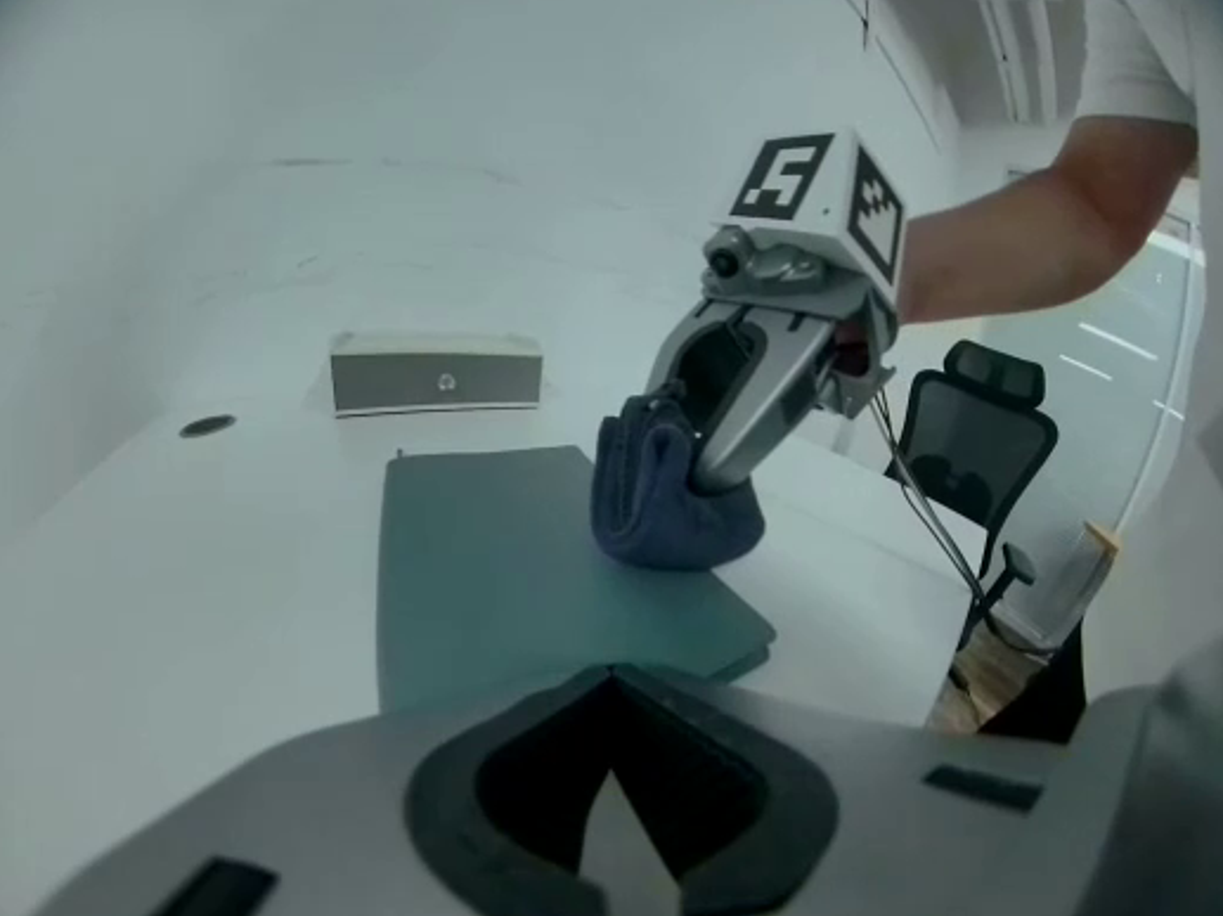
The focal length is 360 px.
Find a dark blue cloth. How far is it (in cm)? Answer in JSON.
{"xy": [654, 519], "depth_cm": 14.7}
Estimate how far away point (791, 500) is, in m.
0.30
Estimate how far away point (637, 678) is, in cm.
9.5
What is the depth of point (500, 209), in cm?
40.9
